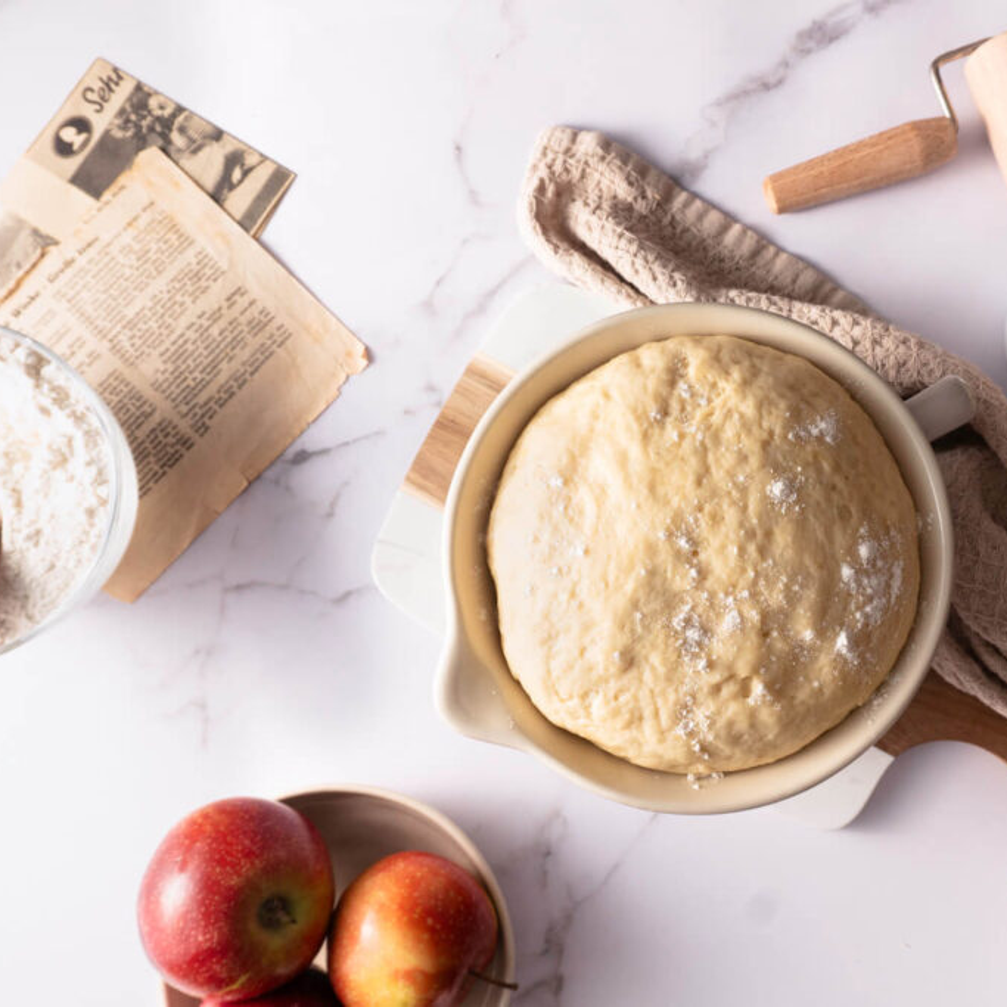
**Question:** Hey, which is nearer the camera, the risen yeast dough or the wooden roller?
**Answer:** the risen yeast dough

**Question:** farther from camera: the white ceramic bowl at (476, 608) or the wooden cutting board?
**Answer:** the wooden cutting board

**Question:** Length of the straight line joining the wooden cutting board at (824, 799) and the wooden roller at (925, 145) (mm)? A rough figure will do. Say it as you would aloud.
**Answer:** three hundred thirty-six millimetres

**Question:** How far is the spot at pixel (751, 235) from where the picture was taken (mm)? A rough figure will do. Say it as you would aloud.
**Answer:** six hundred sixty millimetres

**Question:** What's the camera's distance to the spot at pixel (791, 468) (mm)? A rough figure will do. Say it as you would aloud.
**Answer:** four hundred eighty-four millimetres

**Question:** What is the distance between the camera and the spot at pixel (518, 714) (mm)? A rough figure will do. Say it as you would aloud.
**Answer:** five hundred fifteen millimetres

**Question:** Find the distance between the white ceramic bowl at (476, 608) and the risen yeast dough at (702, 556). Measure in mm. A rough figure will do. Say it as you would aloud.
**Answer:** one hundred millimetres

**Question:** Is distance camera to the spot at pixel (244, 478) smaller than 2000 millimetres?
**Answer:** yes

